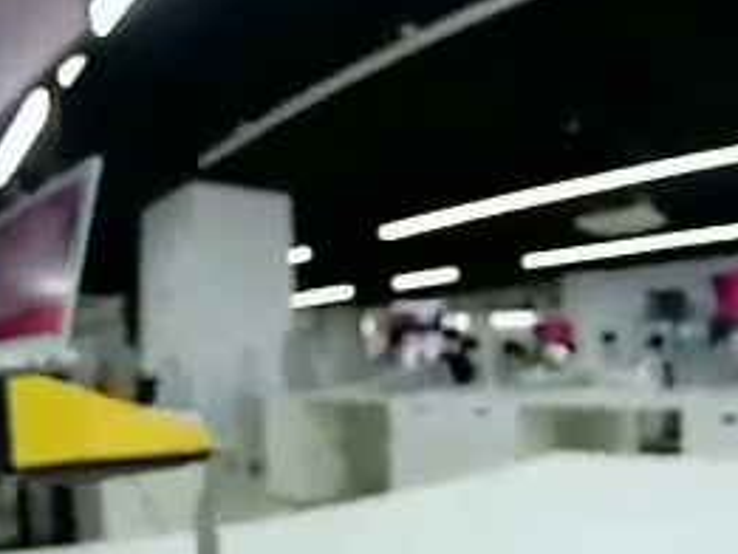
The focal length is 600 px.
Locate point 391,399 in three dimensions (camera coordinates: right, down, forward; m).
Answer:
(0.120, 0.601, 2.929)

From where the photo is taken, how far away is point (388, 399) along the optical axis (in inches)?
115.85

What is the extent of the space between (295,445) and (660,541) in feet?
9.606

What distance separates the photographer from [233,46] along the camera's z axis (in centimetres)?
311.5

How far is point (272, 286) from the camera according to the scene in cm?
434.1

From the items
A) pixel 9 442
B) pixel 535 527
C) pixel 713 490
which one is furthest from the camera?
pixel 713 490

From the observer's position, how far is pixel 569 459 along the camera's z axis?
3.125 feet

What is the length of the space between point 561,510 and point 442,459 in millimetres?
2138

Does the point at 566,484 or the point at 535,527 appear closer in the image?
the point at 535,527

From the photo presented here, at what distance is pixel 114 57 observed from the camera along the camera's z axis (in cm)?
302.3

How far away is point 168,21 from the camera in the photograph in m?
2.815

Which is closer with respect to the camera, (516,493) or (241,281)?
(516,493)

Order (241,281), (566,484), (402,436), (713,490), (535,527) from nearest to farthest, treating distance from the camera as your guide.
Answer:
1. (535,527)
2. (713,490)
3. (566,484)
4. (402,436)
5. (241,281)

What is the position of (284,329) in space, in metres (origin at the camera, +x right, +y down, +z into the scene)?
(-0.604, 0.372, 4.242)

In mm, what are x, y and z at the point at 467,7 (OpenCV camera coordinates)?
(541, -1336, 2752)

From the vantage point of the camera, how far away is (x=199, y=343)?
12.816 ft

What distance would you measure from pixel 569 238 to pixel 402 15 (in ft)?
8.590

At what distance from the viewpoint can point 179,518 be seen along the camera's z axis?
1774mm

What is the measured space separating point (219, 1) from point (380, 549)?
2859 mm

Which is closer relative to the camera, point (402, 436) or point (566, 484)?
point (566, 484)

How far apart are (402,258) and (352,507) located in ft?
15.333

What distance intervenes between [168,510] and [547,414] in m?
1.744

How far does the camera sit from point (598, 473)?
2.649 feet
